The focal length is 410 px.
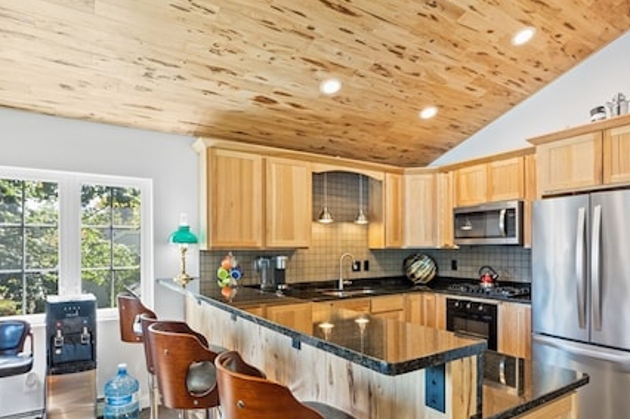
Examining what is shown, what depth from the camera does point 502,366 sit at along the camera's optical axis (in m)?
1.49

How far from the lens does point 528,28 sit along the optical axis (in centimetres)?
338

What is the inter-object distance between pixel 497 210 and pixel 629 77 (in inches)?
61.3

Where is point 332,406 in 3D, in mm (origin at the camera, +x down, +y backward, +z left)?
(774, -1519, -68)

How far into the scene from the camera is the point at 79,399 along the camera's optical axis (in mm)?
2971

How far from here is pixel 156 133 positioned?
380cm

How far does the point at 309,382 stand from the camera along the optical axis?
5.75 feet

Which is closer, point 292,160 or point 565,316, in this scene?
point 565,316

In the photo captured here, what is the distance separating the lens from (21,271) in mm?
3294

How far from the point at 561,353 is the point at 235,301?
2.55 metres

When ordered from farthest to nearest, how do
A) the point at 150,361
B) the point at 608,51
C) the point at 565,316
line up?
the point at 608,51 > the point at 565,316 > the point at 150,361

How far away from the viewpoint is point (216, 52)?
2.97m

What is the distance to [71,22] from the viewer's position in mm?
2556

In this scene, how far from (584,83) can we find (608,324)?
93.4 inches

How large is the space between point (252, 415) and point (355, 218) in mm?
3816

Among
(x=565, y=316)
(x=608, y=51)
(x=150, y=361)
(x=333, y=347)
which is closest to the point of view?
(x=333, y=347)

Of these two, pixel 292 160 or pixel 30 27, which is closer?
pixel 30 27

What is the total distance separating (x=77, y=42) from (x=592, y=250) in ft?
12.2

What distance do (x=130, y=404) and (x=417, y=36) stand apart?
3.72 metres

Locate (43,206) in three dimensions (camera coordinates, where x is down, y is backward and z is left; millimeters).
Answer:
(-2, -3412, 2198)

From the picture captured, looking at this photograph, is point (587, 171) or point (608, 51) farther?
point (608, 51)

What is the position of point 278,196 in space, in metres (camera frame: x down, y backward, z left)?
(-0.11, -3.96, 0.34)

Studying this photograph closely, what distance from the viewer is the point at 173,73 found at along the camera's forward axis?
3094mm
